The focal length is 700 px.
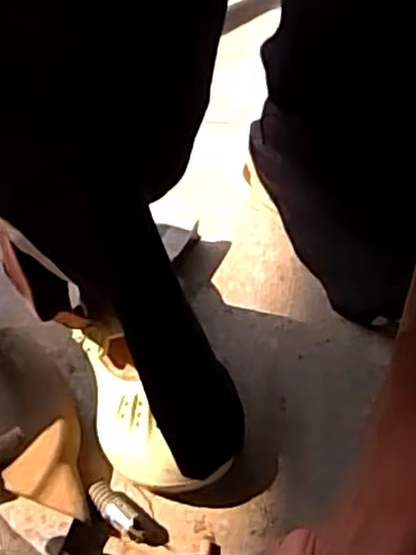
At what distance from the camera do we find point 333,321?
60.4 centimetres

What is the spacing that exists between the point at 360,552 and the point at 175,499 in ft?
0.894

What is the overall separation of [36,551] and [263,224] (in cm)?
36.0

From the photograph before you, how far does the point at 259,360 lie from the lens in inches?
23.14

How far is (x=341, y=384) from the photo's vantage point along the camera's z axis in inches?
22.27

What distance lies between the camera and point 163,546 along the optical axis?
1.628 ft

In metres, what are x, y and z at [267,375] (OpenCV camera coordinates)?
(0.050, 0.081, 0.577)

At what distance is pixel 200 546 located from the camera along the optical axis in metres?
0.491

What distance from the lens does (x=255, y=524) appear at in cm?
49.6

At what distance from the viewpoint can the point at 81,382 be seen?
59.8 centimetres

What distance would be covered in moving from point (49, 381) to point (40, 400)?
17mm

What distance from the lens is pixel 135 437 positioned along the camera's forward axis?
0.512m

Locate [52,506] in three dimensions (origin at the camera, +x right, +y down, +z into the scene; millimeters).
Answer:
(-108, 161, 502)

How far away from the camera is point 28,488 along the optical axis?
50.7 cm

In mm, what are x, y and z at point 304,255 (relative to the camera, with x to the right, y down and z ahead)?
(84, -19, 602)
